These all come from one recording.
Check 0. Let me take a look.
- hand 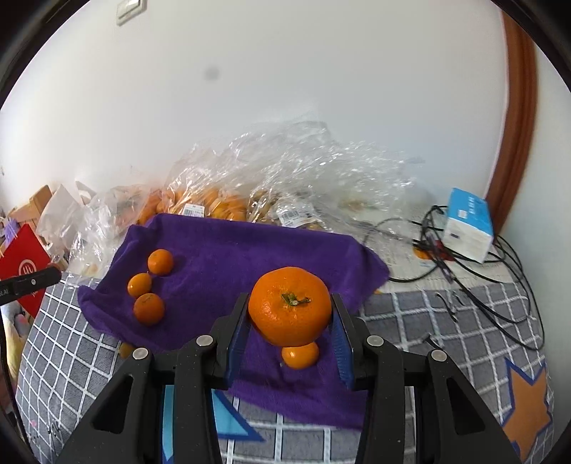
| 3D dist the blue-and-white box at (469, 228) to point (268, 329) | 335 mm. |
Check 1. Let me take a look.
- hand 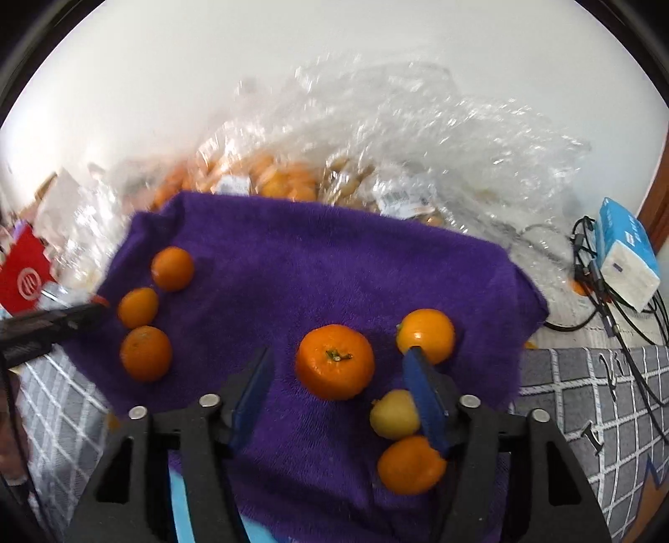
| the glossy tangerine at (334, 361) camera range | 120 mm. |
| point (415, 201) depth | 202 mm. |
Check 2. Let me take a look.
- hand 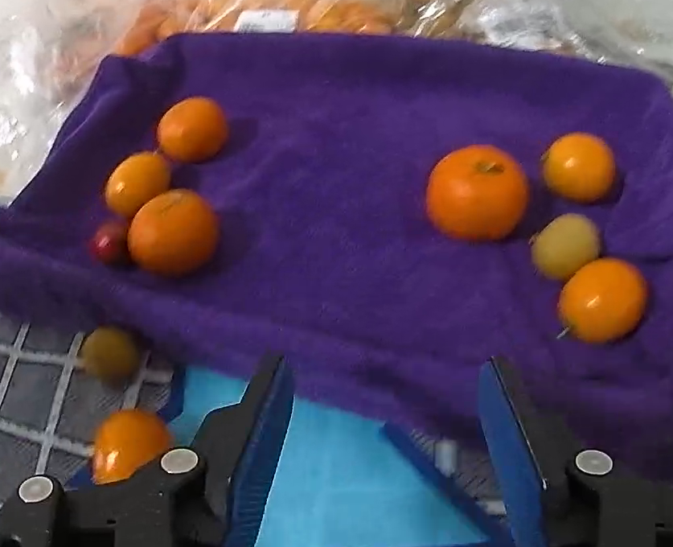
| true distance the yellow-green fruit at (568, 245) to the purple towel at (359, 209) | 98 mm. |
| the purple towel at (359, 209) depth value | 231 mm. |
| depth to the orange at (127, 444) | 155 mm. |
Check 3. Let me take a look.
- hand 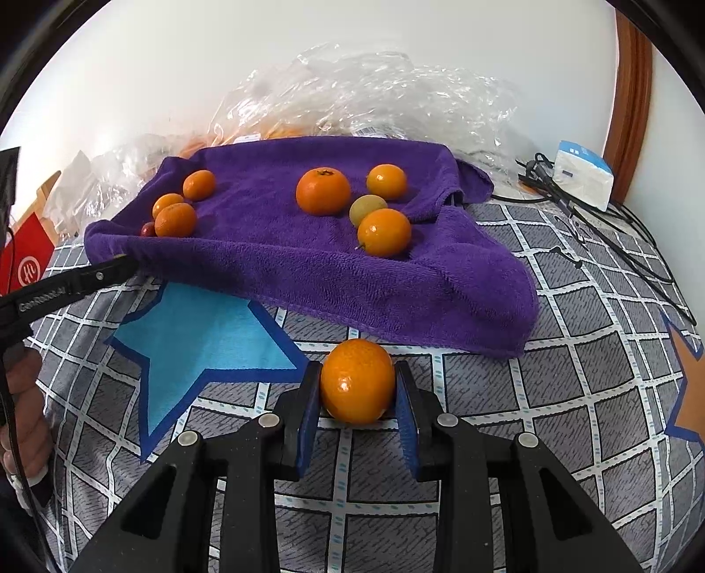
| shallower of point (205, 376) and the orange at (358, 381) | The orange at (358, 381). |
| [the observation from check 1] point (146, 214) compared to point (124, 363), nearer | Point (124, 363). |
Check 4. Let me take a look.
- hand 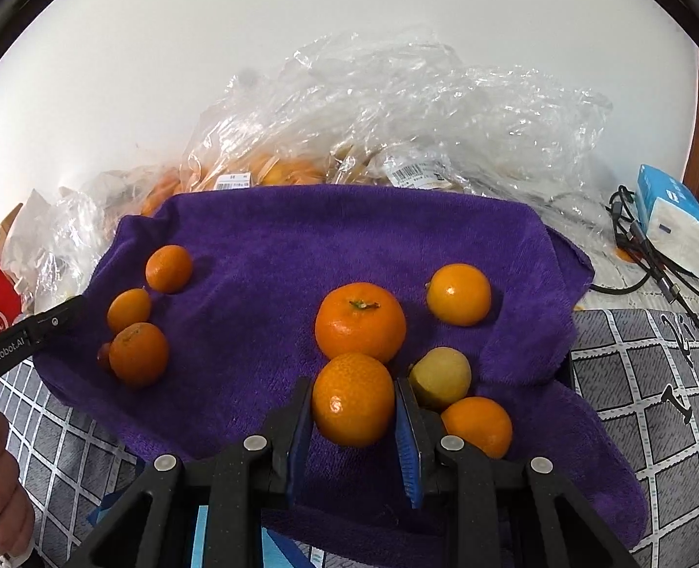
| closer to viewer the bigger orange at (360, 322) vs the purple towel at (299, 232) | The bigger orange. |
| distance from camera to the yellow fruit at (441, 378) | 113 mm. |
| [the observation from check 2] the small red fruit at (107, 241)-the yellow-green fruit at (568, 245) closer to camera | The yellow-green fruit. |
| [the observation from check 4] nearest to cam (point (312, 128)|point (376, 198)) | Point (376, 198). |
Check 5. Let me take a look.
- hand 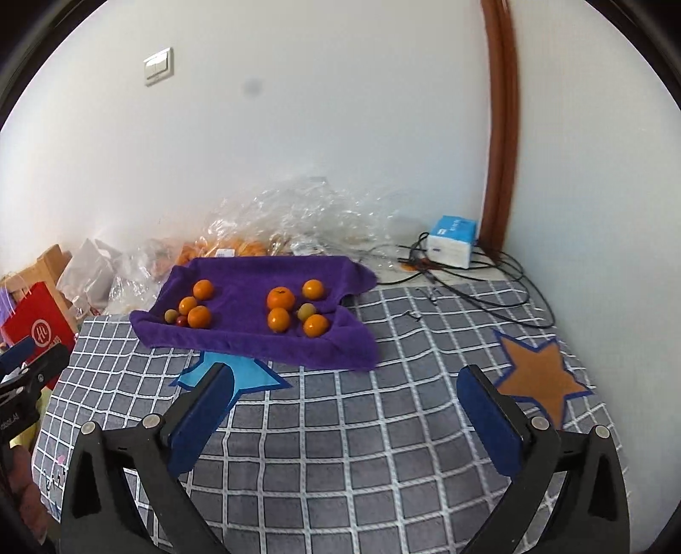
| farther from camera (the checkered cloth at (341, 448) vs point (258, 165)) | Point (258, 165). |
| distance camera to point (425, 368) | 298 mm. |
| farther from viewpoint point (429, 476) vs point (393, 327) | Point (393, 327). |
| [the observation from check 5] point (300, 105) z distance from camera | 451 mm. |
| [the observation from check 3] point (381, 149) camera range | 256 mm. |
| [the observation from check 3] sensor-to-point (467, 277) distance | 113 mm. |
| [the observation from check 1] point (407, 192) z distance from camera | 202 mm. |
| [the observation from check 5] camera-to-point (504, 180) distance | 505 mm. |
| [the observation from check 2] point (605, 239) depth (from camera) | 195 mm. |
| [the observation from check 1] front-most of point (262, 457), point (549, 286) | Point (262, 457). |
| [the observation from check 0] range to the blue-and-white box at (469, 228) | 255 mm. |
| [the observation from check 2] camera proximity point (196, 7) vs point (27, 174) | Point (27, 174). |
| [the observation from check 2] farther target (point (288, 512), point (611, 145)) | Point (611, 145). |
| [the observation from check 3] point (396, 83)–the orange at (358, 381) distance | 373 mm. |
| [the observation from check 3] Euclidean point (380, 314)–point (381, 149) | 209 mm. |
